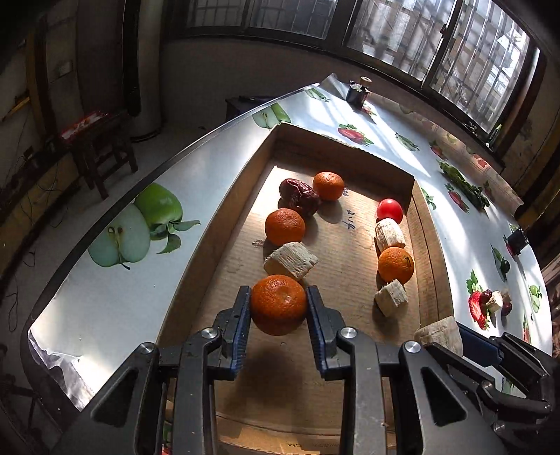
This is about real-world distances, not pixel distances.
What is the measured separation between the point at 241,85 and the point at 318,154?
1.374 metres

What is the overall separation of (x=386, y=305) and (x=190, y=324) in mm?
146

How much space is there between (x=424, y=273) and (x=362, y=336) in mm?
164

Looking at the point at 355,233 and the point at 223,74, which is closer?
the point at 355,233

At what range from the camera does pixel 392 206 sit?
205mm

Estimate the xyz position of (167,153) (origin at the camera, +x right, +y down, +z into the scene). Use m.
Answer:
(-0.833, -0.612, 1.374)

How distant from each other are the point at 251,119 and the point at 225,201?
0.561ft

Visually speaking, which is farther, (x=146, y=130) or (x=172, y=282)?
(x=146, y=130)

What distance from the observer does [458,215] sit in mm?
299

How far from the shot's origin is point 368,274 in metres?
0.180

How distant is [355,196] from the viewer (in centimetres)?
24.1

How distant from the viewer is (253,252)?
0.172 metres

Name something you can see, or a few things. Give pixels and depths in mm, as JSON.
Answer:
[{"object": "cardboard tray", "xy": [428, 245], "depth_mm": 194}, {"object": "dark red date", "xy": [299, 200], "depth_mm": 188}, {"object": "red tomato", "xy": [389, 209], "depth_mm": 206}, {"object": "orange mandarin", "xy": [279, 303], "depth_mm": 102}]

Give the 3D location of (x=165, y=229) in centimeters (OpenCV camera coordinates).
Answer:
(-9.5, -0.5, 16.2)

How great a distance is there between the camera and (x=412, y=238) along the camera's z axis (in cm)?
22.3

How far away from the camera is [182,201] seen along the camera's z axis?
179mm

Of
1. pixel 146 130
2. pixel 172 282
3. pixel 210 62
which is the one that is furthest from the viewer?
pixel 146 130

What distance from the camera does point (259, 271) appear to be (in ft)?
0.538
